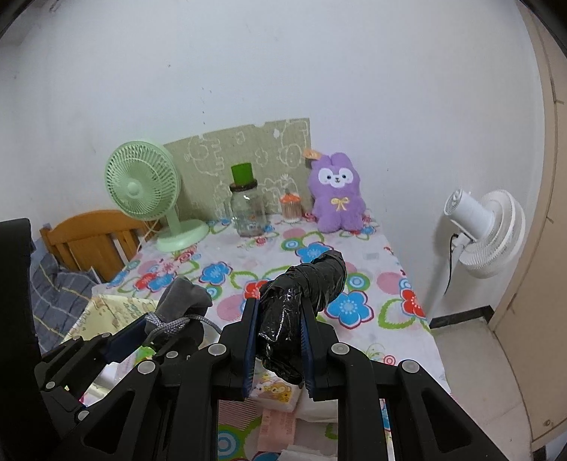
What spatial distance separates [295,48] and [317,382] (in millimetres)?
697

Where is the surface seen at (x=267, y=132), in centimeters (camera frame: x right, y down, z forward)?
(-4.4, -27.8, 61.4)

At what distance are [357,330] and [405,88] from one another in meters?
0.65

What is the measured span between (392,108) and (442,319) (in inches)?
41.11

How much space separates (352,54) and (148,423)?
740 mm

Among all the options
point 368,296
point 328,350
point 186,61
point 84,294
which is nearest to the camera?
point 328,350

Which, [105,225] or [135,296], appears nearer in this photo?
[135,296]

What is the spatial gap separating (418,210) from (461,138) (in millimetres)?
307

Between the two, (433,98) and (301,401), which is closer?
(301,401)

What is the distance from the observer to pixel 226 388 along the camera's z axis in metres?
0.06

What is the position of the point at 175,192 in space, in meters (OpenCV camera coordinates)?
(-0.261, -0.095, 0.512)

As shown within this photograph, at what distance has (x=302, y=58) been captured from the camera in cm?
50.3

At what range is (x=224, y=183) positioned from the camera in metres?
0.69

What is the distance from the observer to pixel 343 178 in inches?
22.23

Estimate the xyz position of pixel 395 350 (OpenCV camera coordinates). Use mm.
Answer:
(157, 163, 261)

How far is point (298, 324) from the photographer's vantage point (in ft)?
0.36

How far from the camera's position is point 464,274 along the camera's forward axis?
0.80m

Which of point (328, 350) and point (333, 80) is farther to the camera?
point (333, 80)

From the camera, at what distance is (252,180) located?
1.838ft

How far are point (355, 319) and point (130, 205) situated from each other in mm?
558

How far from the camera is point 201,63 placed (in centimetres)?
51.1

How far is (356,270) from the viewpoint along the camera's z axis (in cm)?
43.0

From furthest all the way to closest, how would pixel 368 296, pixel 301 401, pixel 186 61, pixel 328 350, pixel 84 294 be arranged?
pixel 84 294, pixel 186 61, pixel 368 296, pixel 301 401, pixel 328 350
